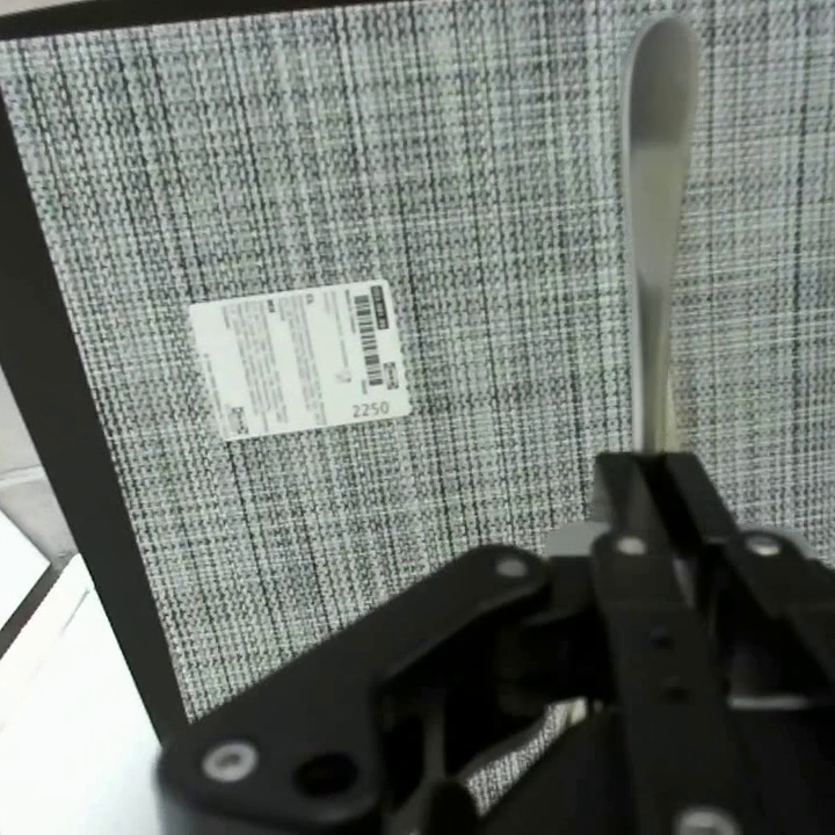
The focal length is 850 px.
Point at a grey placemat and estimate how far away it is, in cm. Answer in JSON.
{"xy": [311, 149], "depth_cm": 24.4}
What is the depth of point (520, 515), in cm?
29.2
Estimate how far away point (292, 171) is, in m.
0.246
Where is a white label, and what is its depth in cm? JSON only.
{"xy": [300, 349], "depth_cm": 26.4}
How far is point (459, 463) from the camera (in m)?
0.283
